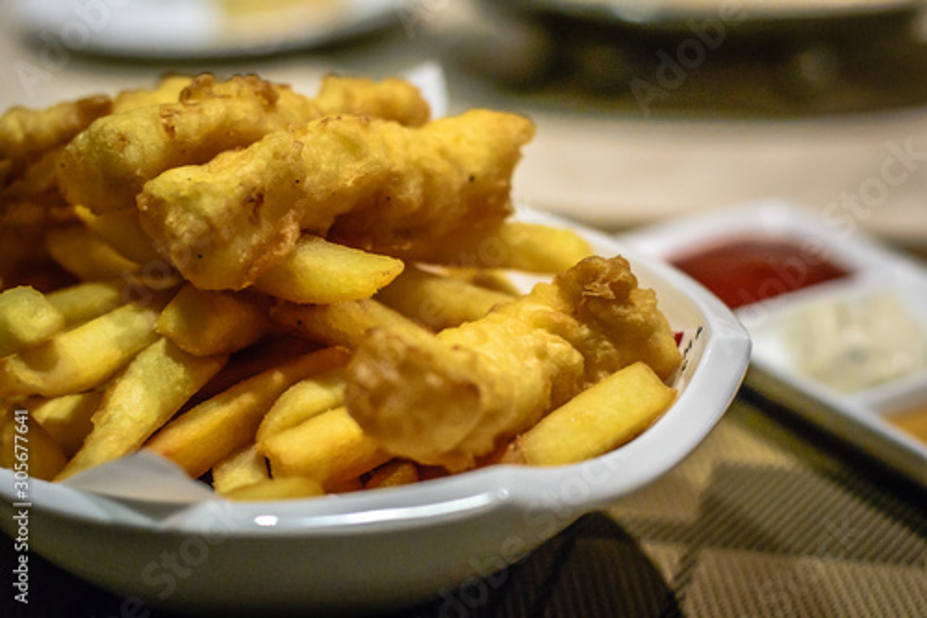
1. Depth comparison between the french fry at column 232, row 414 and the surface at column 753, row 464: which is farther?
I think the surface at column 753, row 464.
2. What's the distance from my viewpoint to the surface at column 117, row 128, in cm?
About 31.4 cm.
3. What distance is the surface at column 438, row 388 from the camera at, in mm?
281 mm from the camera.
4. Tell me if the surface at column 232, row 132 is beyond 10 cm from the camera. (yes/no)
yes
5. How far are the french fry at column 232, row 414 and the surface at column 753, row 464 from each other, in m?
Just about 0.185 m.
